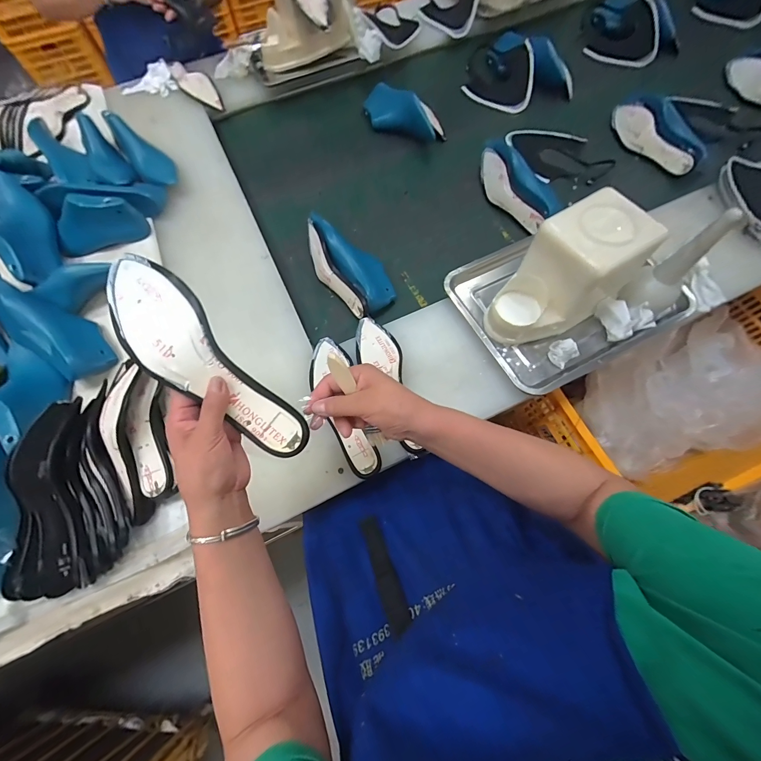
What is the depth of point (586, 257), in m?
0.49
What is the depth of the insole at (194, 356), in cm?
32.7
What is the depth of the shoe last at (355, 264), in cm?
70.1
